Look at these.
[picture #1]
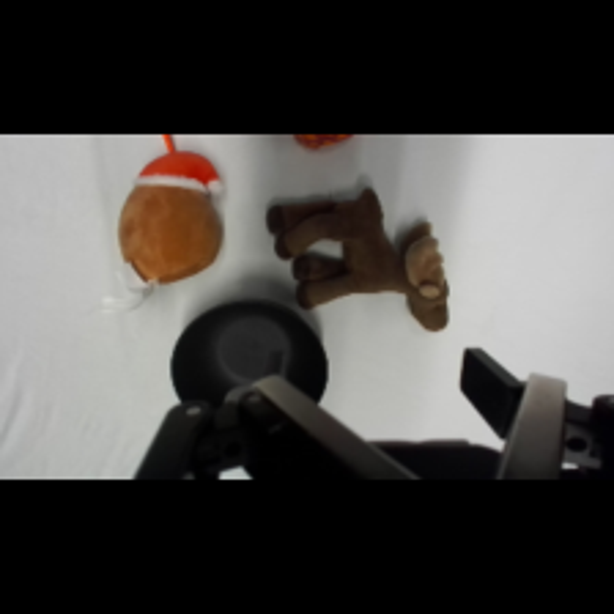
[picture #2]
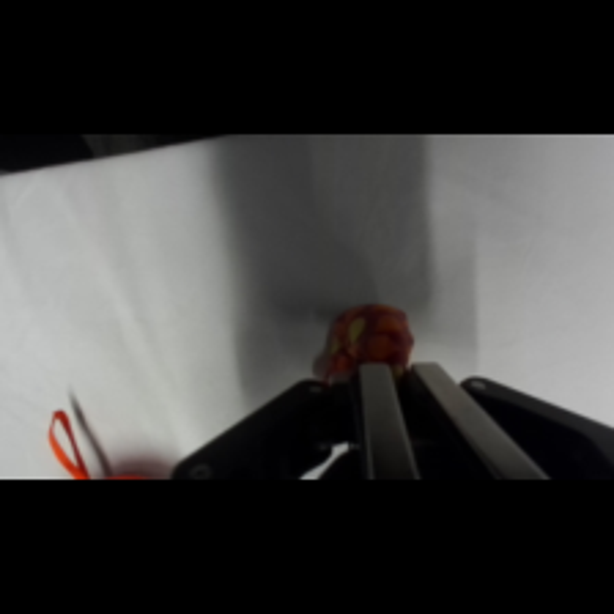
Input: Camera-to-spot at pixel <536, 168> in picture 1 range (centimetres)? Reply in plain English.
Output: The distance from the camera to the spot at pixel <536, 168> in picture 1 is 38.6 cm.
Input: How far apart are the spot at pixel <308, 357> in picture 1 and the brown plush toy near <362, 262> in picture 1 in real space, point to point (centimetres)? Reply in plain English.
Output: Straight-line distance, the spot at pixel <308, 357> in picture 1 to the brown plush toy near <362, 262> in picture 1: 13.6 cm.
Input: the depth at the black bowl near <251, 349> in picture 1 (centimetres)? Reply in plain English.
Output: The camera sees the black bowl near <251, 349> in picture 1 at a depth of 42.5 cm.
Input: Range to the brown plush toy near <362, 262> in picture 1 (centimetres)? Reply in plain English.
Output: Measured from the camera, the brown plush toy near <362, 262> in picture 1 is 35.8 cm away.
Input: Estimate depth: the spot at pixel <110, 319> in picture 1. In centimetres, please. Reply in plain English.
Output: The range from the camera to the spot at pixel <110, 319> in picture 1 is 40.2 cm.
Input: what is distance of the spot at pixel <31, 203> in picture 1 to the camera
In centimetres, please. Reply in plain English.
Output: From the look of it, the spot at pixel <31, 203> in picture 1 is 35.4 cm from the camera.
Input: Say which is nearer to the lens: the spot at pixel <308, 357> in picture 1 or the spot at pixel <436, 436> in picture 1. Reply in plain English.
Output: Of the spot at pixel <308, 357> in picture 1 and the spot at pixel <436, 436> in picture 1, the shallower in depth is the spot at pixel <308, 357> in picture 1.
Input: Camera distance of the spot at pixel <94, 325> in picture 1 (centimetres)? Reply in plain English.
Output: The estimated depth of the spot at pixel <94, 325> in picture 1 from the camera is 40.2 cm.
